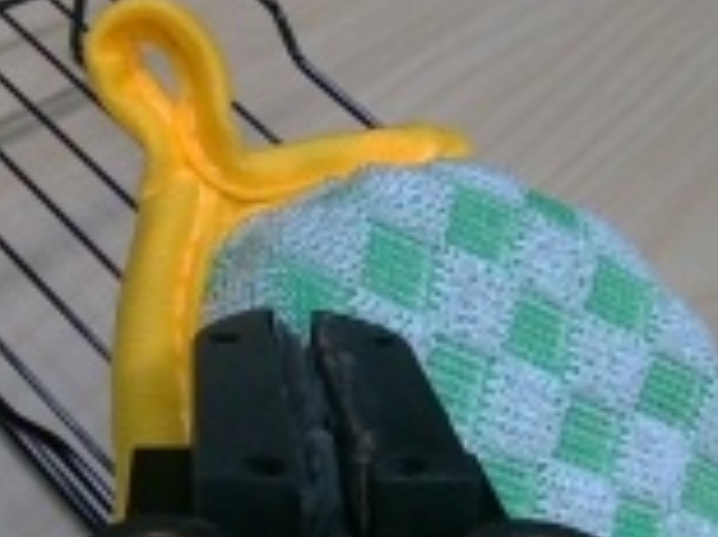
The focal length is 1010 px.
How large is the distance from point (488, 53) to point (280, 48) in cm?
8.8

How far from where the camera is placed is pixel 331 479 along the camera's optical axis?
0.288 ft

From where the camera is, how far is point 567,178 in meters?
0.38

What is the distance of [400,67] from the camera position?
38.8 centimetres

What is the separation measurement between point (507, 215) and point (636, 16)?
1.152ft

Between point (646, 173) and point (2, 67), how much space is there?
0.23 metres

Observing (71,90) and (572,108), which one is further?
(572,108)

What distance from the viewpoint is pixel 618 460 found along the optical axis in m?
0.14

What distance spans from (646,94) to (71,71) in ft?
0.75

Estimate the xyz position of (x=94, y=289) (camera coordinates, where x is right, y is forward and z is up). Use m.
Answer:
(-0.075, 0.277, -0.006)

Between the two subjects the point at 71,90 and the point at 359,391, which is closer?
the point at 359,391

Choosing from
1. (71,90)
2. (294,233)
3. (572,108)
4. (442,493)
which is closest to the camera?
(442,493)

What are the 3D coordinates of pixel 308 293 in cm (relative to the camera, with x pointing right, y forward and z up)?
(-0.7, 12.6, -0.3)

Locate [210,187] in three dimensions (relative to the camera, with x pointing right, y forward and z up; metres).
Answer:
(-0.022, 0.144, 0.012)

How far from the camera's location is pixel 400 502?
79 mm

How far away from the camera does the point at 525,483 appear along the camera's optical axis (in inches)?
5.09

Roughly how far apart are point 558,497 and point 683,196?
28.2 centimetres

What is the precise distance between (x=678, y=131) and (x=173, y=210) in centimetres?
32.0

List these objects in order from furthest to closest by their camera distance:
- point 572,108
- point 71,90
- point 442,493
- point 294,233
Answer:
point 572,108
point 71,90
point 294,233
point 442,493

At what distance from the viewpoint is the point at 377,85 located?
14.85 inches

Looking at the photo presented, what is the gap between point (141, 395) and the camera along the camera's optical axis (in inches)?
4.71

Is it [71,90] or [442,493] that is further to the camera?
[71,90]

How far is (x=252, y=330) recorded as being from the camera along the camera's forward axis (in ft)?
0.35
